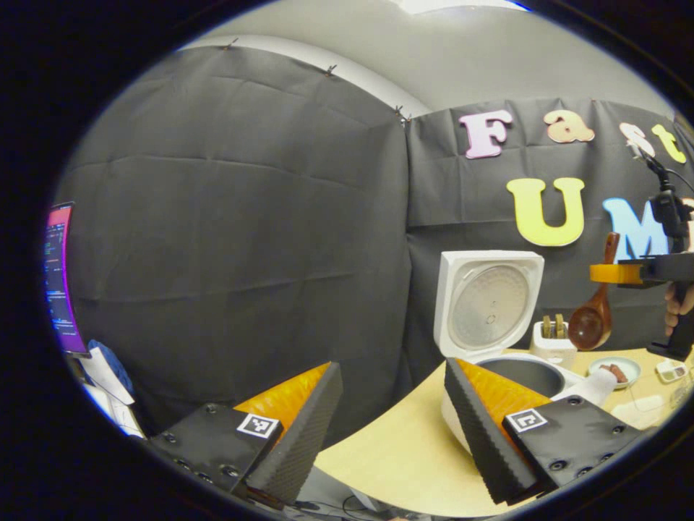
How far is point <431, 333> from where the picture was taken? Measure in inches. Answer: ~41.7in.
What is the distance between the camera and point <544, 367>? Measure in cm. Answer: ~31.1cm.
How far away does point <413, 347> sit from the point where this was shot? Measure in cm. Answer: ~112.6cm.
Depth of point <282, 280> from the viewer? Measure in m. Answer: ~0.748m.
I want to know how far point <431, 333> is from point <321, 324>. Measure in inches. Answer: ~22.9in.
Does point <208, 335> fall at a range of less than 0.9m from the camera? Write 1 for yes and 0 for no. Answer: 1
